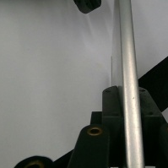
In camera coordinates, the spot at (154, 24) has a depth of thirty centimetres.
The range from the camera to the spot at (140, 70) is twenty-seven centimetres.
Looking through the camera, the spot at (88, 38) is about thirty-one centimetres away.
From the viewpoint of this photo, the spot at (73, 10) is thirty-three centimetres away.
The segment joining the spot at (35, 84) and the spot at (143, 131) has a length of twenty-four centimetres.
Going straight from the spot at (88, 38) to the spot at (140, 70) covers ten centimetres.
